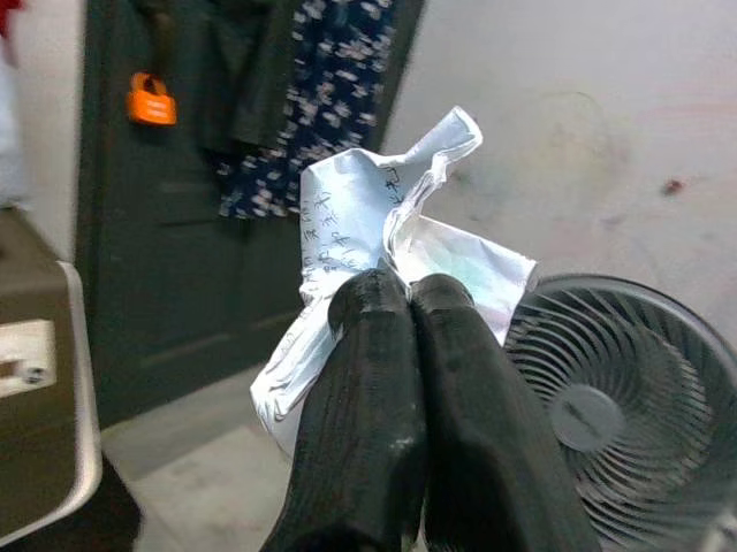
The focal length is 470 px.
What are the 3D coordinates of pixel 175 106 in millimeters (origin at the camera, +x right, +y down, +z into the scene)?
(-339, -291, 819)

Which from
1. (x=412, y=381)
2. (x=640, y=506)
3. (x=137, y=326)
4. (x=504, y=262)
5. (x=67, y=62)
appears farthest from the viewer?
(x=137, y=326)

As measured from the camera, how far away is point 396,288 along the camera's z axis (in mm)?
89

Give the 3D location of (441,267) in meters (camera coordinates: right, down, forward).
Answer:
(0.020, -0.001, 0.130)

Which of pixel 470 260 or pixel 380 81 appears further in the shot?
pixel 380 81

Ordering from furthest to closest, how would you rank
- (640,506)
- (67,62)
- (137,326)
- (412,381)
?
(137,326)
(67,62)
(640,506)
(412,381)

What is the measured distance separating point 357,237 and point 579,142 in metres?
1.068

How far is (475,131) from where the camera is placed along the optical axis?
10.7 cm

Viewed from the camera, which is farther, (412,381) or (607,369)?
(607,369)

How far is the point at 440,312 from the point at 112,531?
0.514 metres

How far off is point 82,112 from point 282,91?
0.331 meters

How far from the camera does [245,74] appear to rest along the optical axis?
796 millimetres

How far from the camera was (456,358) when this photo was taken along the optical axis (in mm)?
67

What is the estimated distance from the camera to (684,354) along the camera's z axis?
0.393 metres

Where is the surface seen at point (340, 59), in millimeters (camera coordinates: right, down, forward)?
(-59, -452, 989)

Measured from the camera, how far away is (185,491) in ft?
3.011

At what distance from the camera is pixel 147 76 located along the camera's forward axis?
2.493 feet

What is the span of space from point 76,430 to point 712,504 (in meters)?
0.512

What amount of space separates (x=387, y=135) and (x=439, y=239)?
124.7 cm

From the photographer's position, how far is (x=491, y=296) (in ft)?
0.417

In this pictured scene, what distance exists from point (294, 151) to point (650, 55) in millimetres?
751

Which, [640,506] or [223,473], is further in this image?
[223,473]

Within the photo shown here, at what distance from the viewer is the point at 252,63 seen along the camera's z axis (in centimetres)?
78.7
